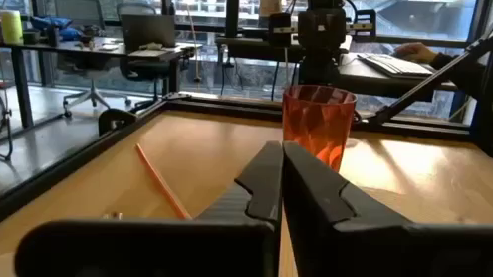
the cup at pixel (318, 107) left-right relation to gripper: right
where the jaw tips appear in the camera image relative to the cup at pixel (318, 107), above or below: below
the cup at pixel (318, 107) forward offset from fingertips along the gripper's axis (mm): 277
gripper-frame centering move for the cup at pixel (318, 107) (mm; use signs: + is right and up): (80, -88)
